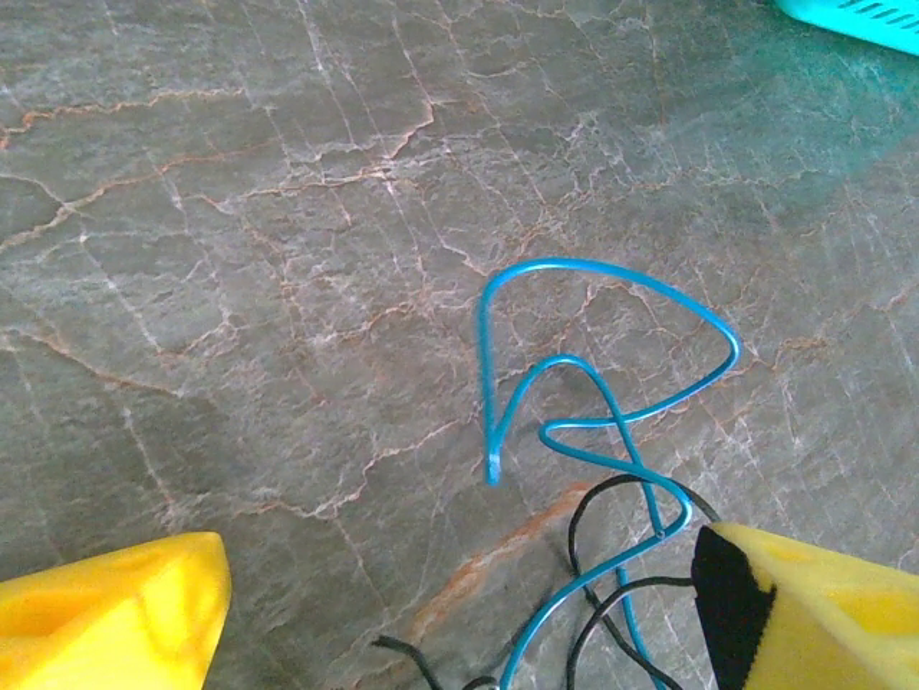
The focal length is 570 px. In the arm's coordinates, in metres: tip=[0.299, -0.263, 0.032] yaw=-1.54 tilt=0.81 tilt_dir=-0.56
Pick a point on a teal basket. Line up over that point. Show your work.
Teal basket: pixel (888, 25)
Spot straight below the gripper: (409, 541)
Offset right in the picture: about 0.182 m
Offset up in the picture: about 0.171 m
Picture right, in the arm's axes = (cos(yaw), sin(yaw)) = (cos(-1.54), sin(-1.54)) = (0.031, -1.000)
Picture up, in the arm's axes = (-sin(yaw), cos(yaw)) = (1.000, 0.031)
Move = offset right * picture right + offset up * picture up = 0.182 * (0.031, -1.000) + 0.171 * (1.000, 0.031) = (0.177, -0.177) m
Target = tip + move = (0.299, -0.263) + (0.177, -0.177) = (0.476, -0.440) m
Length of the move = sqrt(0.177^2 + (-0.177)^2) = 0.250 m
Lined up already (within 0.02 m)? 0.250 >= 0.02, so no
